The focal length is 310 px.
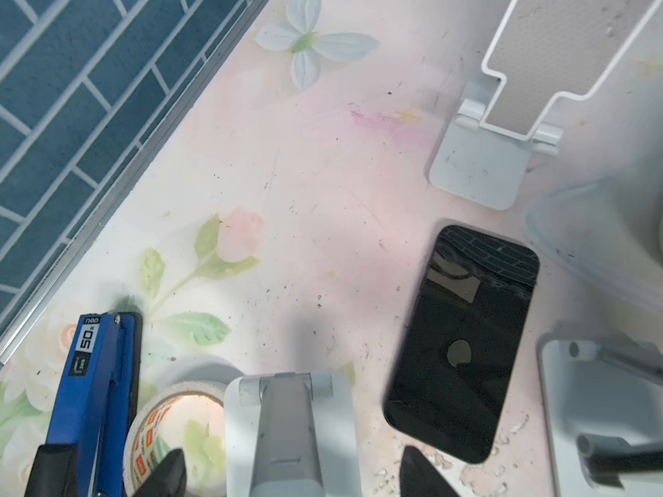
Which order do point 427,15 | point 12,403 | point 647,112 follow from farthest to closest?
point 427,15, point 647,112, point 12,403

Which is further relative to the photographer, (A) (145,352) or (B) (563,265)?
(B) (563,265)

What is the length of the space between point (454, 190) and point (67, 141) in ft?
1.13

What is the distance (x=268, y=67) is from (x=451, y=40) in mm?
172

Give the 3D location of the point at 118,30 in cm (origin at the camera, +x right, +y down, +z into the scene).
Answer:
(-19.2, -18.2, 27.6)

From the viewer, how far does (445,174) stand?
0.28 m

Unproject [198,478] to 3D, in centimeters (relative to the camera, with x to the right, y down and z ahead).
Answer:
(-9.7, 15.7, 20.5)

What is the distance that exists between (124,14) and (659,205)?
1.506ft

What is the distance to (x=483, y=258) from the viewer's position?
25.4 cm

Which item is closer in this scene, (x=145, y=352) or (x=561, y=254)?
(x=145, y=352)

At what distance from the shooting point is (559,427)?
0.716ft

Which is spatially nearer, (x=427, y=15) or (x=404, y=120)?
(x=404, y=120)

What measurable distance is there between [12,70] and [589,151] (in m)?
0.45

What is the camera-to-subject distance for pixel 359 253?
0.857ft

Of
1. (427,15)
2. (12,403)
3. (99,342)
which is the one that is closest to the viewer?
(99,342)

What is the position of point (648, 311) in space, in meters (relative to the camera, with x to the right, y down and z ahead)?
(0.220, 0.043, 0.250)

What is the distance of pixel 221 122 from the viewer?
0.30 metres

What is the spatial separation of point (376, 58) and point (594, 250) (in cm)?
23.5

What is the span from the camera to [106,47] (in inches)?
10.78

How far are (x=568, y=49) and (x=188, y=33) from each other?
342 millimetres

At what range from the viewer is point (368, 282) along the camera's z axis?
25.4cm

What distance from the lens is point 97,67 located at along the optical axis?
272 millimetres

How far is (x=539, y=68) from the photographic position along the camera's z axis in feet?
0.73
